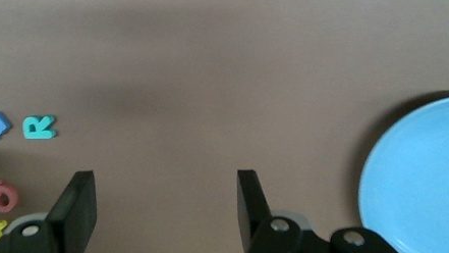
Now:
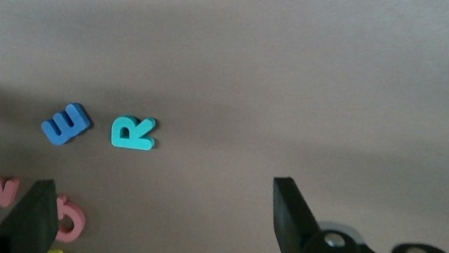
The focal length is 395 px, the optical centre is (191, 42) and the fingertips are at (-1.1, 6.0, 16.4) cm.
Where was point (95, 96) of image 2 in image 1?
[7, 104]
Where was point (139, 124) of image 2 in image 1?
[41, 120]
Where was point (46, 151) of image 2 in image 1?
out of view
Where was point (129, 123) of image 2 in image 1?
[34, 121]
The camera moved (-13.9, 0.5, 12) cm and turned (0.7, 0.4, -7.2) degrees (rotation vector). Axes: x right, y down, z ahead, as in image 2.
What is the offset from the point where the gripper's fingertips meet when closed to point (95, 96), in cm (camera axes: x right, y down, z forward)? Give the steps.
Match in image 1: (7, 104)
Lens distortion: small
Without the rotation = (7, 104) rotated by (-0.7, -0.4, 7.2) degrees = (-3, 85)
Parallax in x = -3 - 95 = -98 px
Pixels from centre = -3 - 191 = -194 px
Depth = (focal length × move right - pixels from centre × move ahead) / parallax = (395 × (-13.9) - (-194) × 12) / (-98) = (-5490.5 - (-2328)) / (-98) = -3162.5 / (-98) = 32.3 cm
Right of the camera = (x - centre x) × depth / focal length = (95 - 191) × 32.3 / 395 = -7.9 cm
Down from the camera = (y - centre y) × depth / focal length = (96 - 42) × 32.3 / 395 = 4.4 cm
Offset = (right, down, depth) - fingertips = (-7.9, 4.4, 32.3) - (-1.1, 6.0, 16.4) = (-6.8, -1.6, 15.9) cm
Would closing now pinch that exact spot? no
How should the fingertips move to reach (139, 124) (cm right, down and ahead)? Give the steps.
Match in image 1: (41, 120)
Lens distortion: small
Without the rotation = (41, 120) rotated by (-0.7, -0.4, 7.2) degrees = (29, 106)
Parallax in x = 29 - 139 = -110 px
Pixels from centre = 29 - 191 = -162 px
Depth = (focal length × move right - pixels from centre × move ahead) / parallax = (395 × (-13.9) - (-162) × 12) / (-110) = (-5490.5 - (-1944)) / (-110) = -3546.5 / (-110) = 32.2 cm
Right of the camera = (x - centre x) × depth / focal length = (139 - 191) × 32.2 / 395 = -4.2 cm
Down from the camera = (y - centre y) × depth / focal length = (124 - 42) × 32.2 / 395 = 6.7 cm
Offset = (right, down, depth) - fingertips = (-4.2, 6.7, 32.2) - (-1.1, 6.0, 16.4) = (-3.1, 0.7, 15.8) cm
Would closing now pinch that exact spot? no
